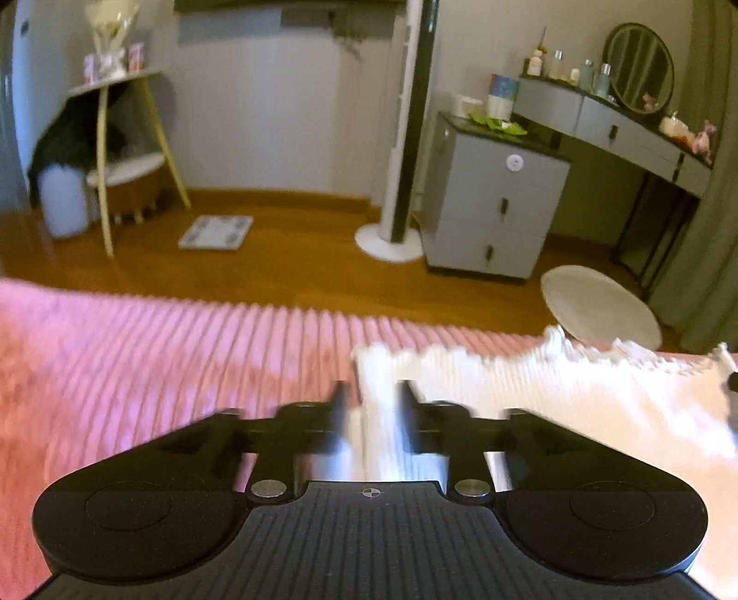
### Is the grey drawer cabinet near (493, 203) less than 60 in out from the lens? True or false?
True

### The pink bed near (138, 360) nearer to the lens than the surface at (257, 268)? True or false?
True

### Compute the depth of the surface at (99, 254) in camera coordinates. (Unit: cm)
110.8 cm

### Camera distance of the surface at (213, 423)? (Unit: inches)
3.3 in

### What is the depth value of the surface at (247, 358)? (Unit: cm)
21.6 cm

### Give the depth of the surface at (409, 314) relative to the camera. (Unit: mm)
1054 mm

